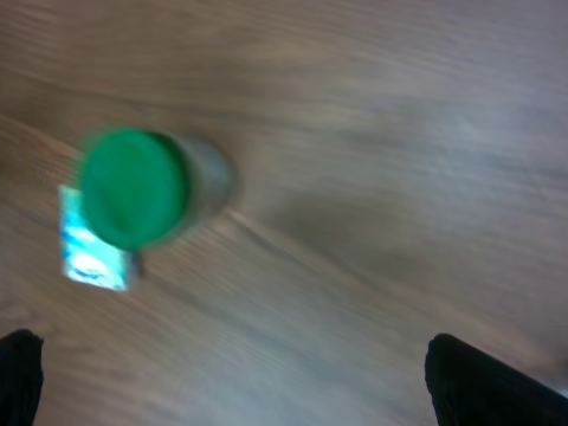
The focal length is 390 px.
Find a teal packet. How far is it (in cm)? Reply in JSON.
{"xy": [99, 265], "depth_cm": 28.3}
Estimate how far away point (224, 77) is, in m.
0.267
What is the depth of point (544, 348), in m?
0.216
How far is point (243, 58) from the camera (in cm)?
26.1
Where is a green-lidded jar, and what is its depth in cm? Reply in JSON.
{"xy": [155, 175], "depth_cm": 19.7}
